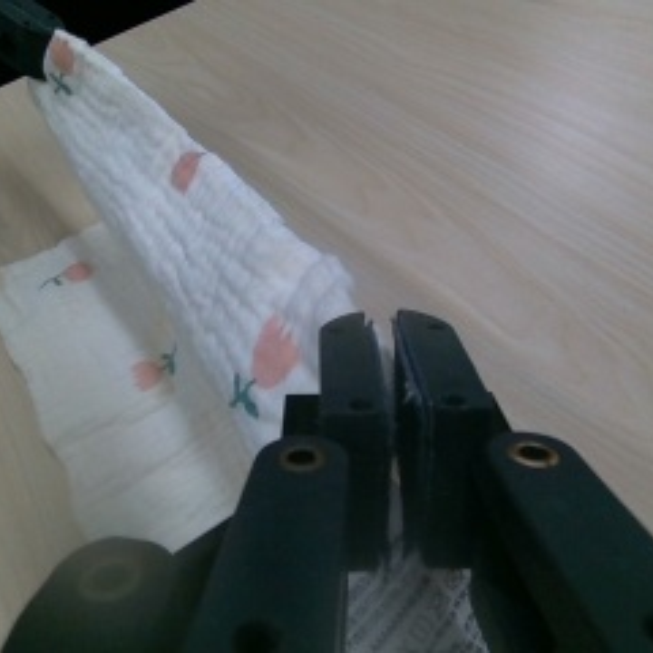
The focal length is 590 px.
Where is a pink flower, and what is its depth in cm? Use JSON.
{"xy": [276, 352], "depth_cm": 13.5}
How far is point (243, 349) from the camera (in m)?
0.14
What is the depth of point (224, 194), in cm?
18.5
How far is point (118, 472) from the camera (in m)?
0.24
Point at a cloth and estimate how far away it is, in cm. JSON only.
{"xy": [175, 365], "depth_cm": 27.6}
